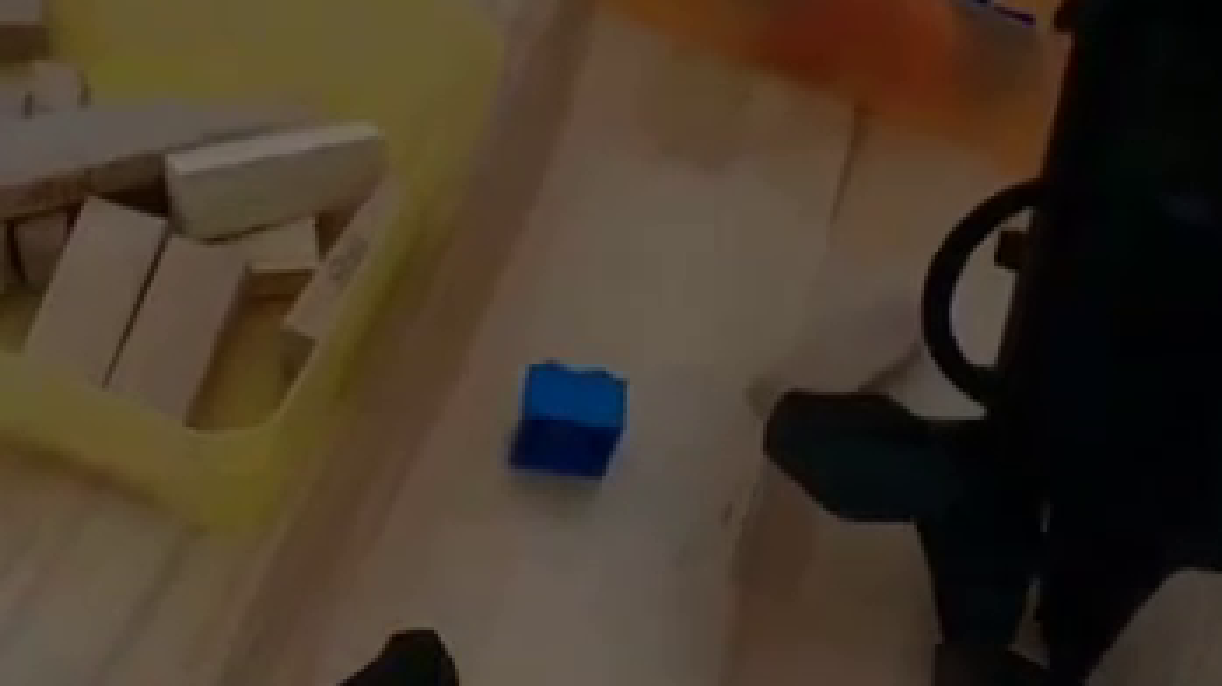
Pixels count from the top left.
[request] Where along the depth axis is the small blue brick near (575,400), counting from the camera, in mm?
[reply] About 351 millimetres
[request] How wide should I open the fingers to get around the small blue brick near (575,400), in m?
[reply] About 0.031 metres
